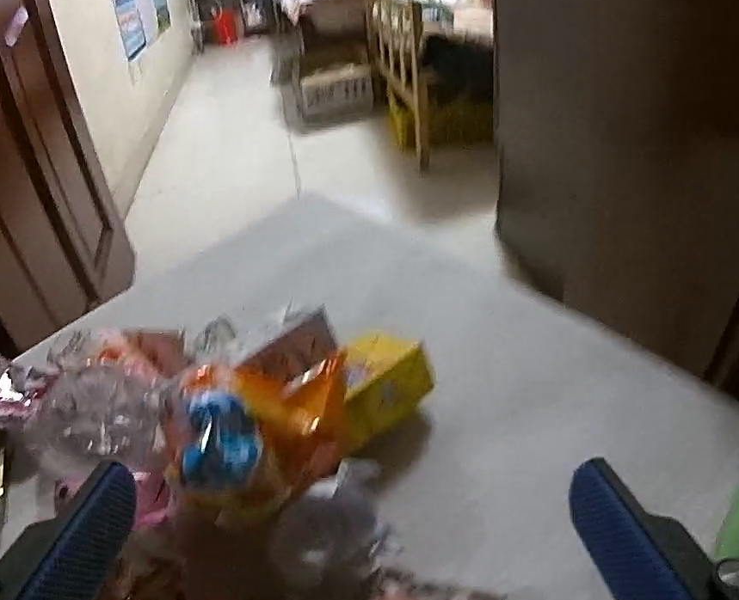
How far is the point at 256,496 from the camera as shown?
20.9 centimetres

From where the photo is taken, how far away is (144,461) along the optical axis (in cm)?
23.2

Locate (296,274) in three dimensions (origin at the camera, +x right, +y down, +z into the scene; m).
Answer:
(-0.069, -0.024, 0.497)

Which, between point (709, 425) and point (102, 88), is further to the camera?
point (102, 88)

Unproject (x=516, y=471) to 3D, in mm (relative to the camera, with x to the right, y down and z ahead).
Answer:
(94, 108, 316)

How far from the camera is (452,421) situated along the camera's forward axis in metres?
0.35

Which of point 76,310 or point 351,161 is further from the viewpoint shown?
point 351,161

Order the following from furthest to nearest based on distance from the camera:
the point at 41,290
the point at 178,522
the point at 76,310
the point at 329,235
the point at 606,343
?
1. the point at 76,310
2. the point at 41,290
3. the point at 329,235
4. the point at 606,343
5. the point at 178,522

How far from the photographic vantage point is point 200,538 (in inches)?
8.18

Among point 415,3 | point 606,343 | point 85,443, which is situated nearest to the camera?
point 85,443

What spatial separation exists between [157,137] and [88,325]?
199.8 centimetres

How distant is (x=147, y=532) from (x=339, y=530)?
0.09 meters

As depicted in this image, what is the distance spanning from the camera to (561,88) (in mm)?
786

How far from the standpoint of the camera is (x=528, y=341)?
40.1 centimetres

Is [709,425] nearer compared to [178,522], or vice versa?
[178,522]

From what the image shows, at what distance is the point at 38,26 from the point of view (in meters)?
0.87

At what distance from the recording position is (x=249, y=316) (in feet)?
1.50

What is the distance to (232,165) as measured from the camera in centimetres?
182.4

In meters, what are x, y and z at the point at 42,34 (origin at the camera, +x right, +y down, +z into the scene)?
(-0.704, -0.586, 0.887)

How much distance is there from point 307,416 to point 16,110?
847mm

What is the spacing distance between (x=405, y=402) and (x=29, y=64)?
100.1cm

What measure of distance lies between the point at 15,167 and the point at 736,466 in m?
1.01

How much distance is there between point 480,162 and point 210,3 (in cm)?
311.6
